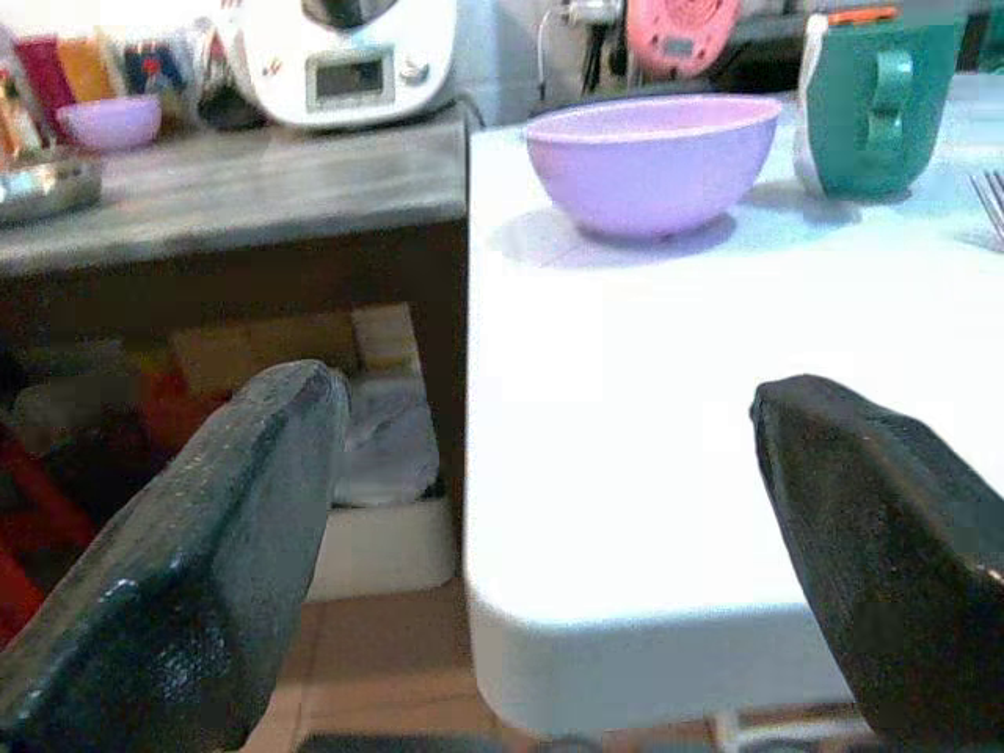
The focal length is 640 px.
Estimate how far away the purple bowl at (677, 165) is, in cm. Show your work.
Real size ~ 12.1 cm
Edge pixels: (537, 173), (764, 161)
Size in pixels = sqrt((764 - 537)**2 + (173 - 161)**2) = 227 px
Depth = focal length * real size / size in pixels = 640 * 12.1 / 227 = 34.1 cm
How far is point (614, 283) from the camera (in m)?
0.324
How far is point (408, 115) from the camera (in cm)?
85.2
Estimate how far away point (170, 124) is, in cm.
107.1
